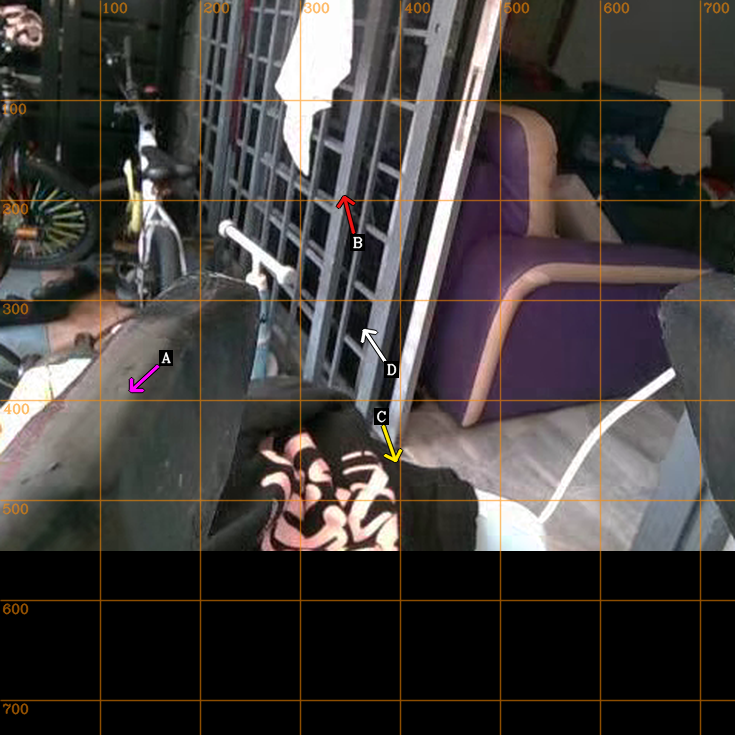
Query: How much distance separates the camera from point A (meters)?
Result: 0.07 m.
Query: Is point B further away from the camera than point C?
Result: Yes.
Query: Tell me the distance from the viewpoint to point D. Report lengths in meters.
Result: 1.43 m.
